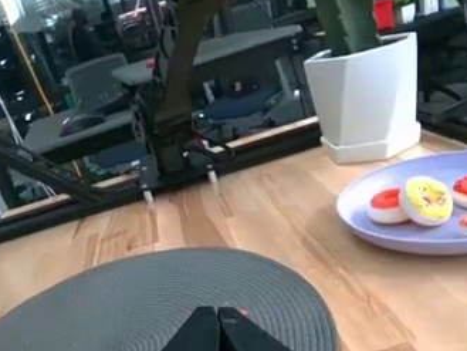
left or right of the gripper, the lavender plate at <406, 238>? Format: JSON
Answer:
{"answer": "right"}
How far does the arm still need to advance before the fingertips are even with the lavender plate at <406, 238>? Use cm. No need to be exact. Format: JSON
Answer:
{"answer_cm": 29}
